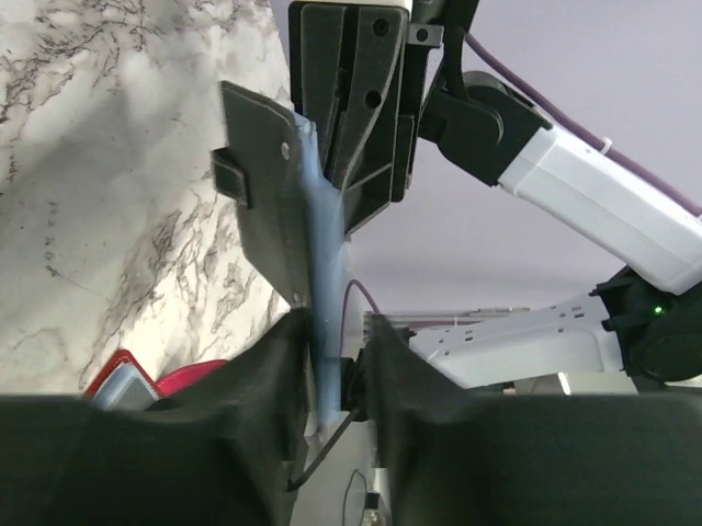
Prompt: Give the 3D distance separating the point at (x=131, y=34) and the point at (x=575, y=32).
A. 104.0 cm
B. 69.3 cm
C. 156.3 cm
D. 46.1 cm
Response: D.

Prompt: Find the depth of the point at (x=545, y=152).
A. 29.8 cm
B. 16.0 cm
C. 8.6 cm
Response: A.

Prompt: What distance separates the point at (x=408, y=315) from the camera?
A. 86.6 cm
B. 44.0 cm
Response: A.

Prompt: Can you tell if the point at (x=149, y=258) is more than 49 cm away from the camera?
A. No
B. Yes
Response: A.

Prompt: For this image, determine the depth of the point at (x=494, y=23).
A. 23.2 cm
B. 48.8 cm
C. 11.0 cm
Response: B.

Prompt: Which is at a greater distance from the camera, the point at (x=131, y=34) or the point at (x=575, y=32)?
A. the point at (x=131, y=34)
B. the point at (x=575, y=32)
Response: B.

